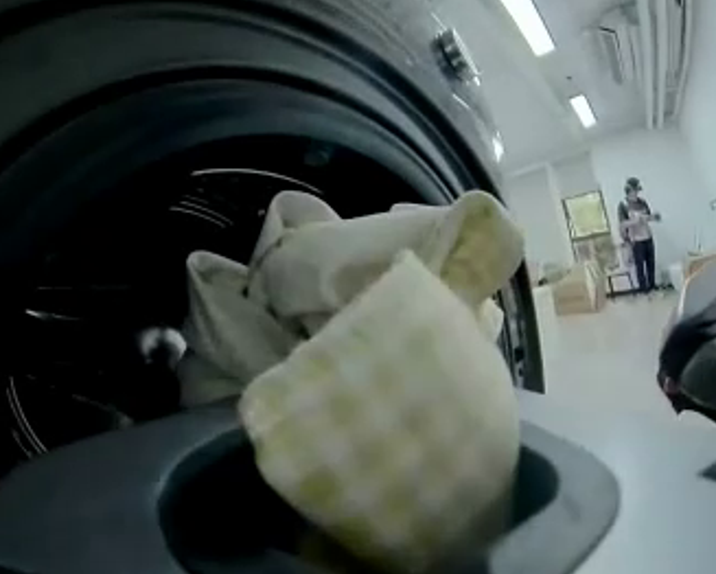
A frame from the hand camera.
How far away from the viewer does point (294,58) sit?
The range from the camera to point (294,58) is 158 mm.
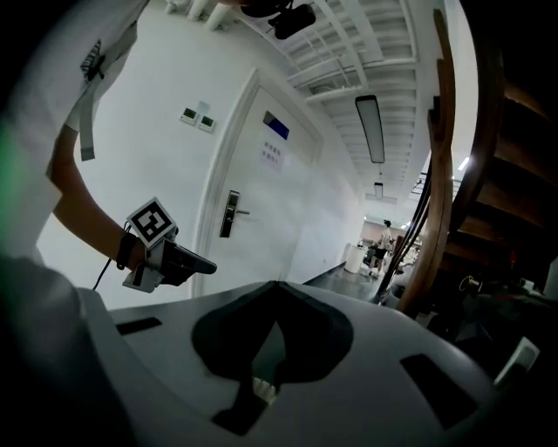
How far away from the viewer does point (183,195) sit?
The range from the camera to point (183,195) is 667 mm.
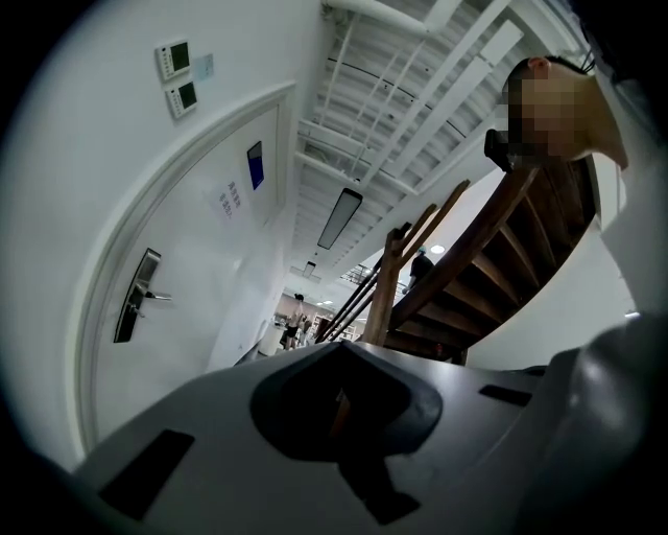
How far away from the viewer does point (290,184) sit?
The range from the camera to point (290,184) is 1480 mm.
